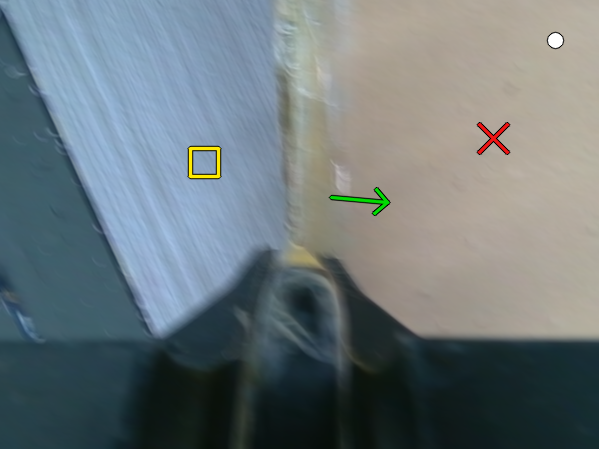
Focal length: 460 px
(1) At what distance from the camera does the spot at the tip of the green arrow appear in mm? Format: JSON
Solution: {"answer_mm": 215}
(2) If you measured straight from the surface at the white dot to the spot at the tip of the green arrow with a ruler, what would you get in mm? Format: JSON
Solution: {"answer_mm": 96}
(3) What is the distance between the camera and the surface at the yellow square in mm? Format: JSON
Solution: {"answer_mm": 241}
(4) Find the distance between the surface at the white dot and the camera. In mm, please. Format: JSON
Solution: {"answer_mm": 183}
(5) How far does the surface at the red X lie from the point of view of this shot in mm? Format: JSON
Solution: {"answer_mm": 196}
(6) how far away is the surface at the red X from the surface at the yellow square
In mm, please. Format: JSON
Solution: {"answer_mm": 141}
